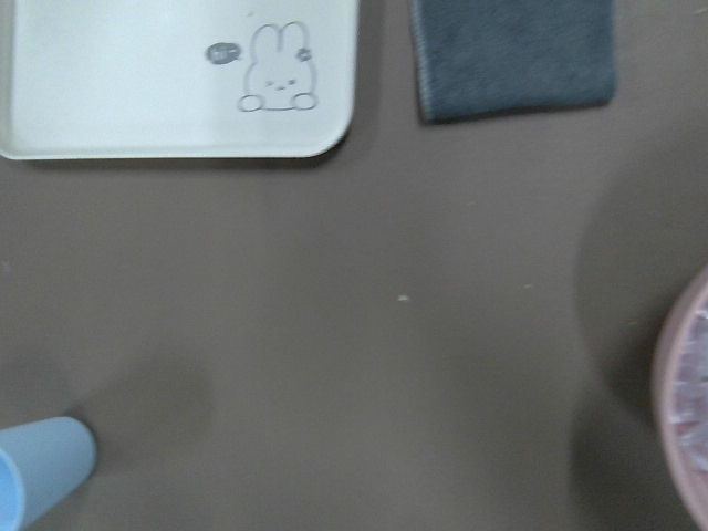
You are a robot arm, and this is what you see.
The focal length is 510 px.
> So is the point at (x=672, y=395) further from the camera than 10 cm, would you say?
Yes
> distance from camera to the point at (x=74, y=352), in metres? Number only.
0.414
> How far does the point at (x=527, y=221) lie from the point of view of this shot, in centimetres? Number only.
34.1
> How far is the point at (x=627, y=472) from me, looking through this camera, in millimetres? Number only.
330
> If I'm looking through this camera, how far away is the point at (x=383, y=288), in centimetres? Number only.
36.2
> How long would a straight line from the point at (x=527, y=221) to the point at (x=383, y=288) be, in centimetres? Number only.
10.7
